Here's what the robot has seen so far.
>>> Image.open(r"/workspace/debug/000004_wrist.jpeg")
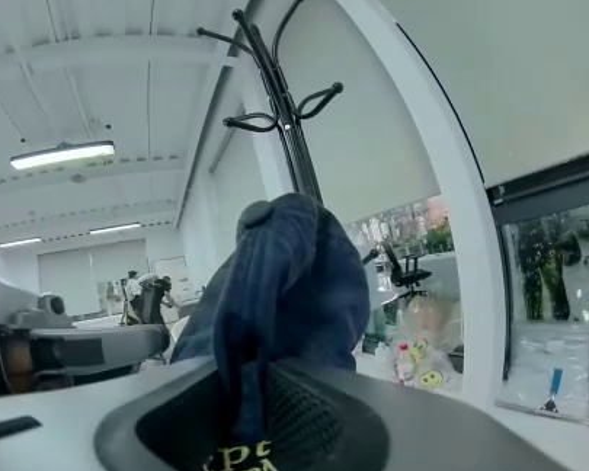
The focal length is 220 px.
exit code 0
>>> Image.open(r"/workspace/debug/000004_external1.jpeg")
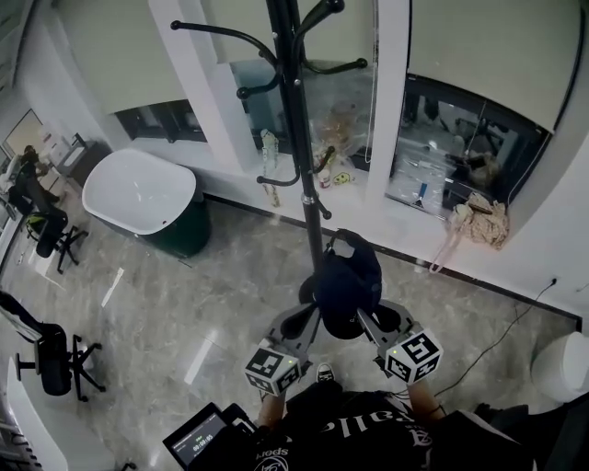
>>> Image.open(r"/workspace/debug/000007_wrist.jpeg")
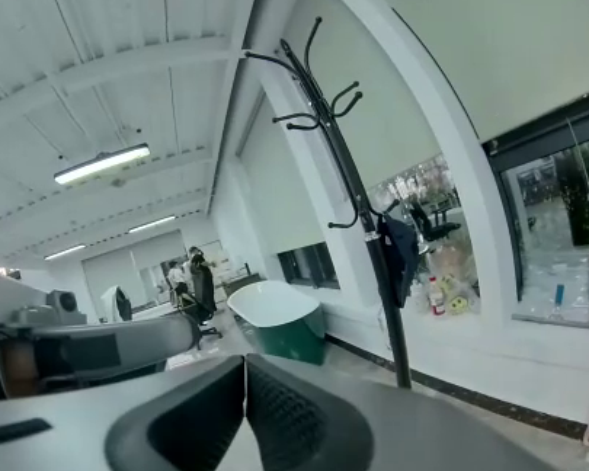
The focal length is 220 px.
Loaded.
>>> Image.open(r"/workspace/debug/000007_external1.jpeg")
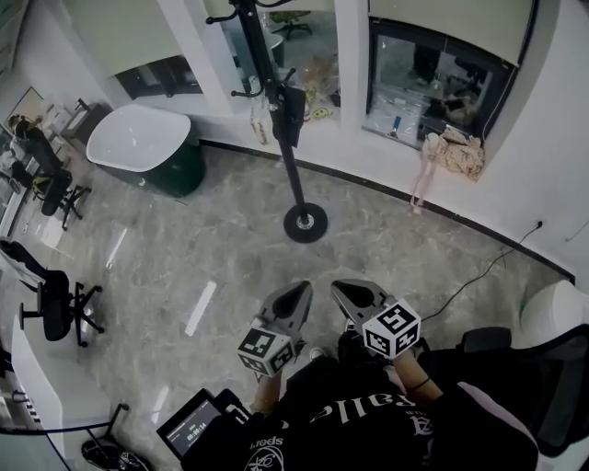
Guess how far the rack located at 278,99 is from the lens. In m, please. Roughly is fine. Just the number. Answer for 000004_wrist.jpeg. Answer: 0.5
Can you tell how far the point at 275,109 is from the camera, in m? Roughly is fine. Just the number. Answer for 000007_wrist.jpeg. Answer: 1.7
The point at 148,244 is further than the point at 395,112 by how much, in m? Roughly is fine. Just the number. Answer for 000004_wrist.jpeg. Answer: 2.8
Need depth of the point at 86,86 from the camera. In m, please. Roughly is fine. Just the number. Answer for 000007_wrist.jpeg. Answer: 1.1
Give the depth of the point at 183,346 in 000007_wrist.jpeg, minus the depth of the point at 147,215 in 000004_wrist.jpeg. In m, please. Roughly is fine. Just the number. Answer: -3.5
